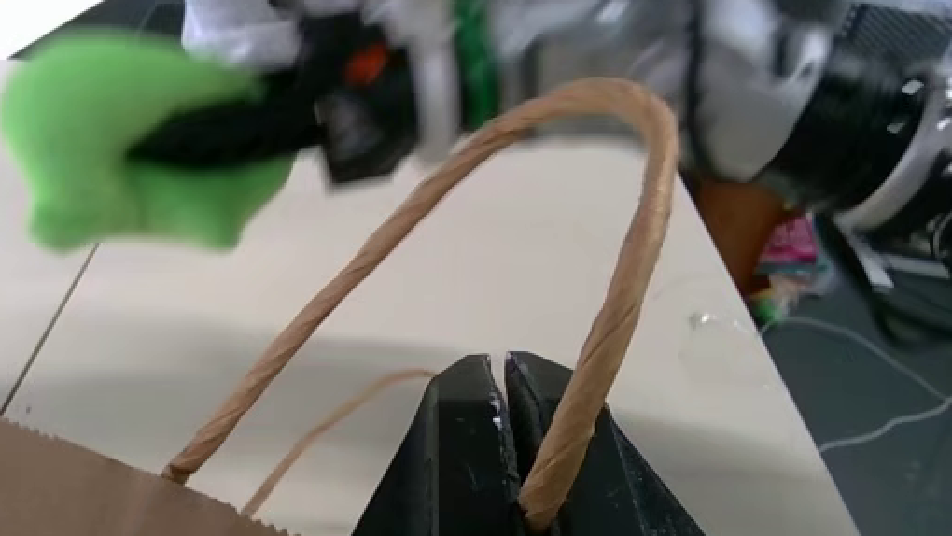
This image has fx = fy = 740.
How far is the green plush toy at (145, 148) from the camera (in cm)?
25.9
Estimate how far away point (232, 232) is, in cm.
26.9
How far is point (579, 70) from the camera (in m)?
0.27
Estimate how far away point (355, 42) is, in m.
0.26
